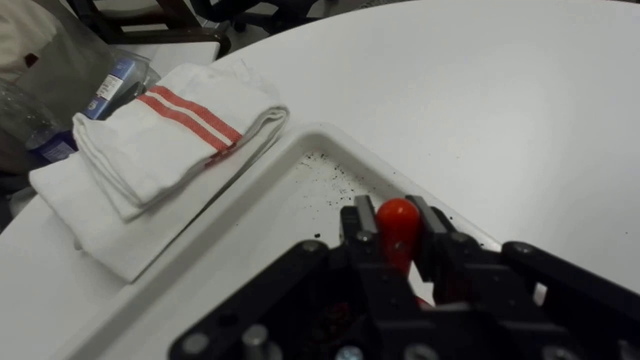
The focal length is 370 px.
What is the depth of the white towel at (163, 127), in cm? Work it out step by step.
Physical size ≈ 17.0 cm
Endpoints: (92, 174), (250, 71)
Size in the image = √((250 − 92)² + (174 − 71)²) = 189 px
Depth = focal length × physical size ÷ size in the image = 370 × 17.0 ÷ 189 = 33.3 cm
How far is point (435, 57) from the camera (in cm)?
36.2
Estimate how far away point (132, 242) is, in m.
0.279
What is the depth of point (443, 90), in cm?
34.2
